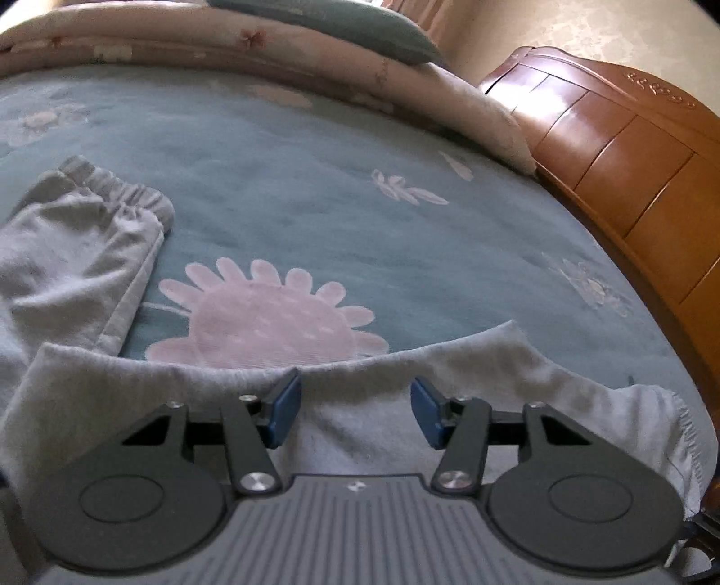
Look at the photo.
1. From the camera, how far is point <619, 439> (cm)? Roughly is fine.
Depth: 22 centimeters.
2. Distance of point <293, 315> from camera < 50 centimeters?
Yes
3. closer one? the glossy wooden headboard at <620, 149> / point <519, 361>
Point <519, 361>, I think.
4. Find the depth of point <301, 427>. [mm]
152 millimeters from the camera.
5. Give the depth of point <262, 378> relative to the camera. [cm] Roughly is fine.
Close to 14 centimeters.
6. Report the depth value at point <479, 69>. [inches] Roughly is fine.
61 inches or so.
